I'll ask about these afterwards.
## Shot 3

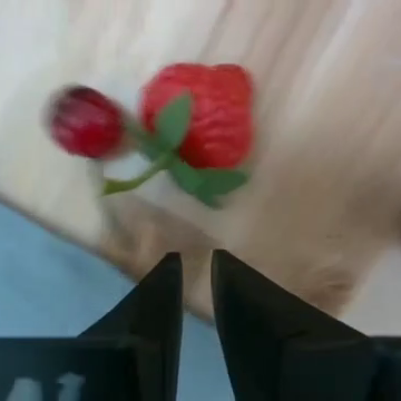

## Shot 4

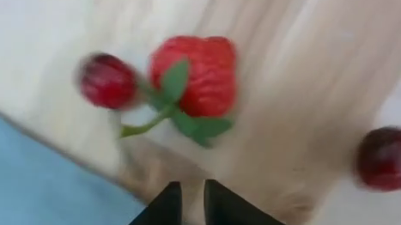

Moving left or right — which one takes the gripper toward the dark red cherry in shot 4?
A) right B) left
B)

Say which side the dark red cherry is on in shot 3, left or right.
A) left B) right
A)

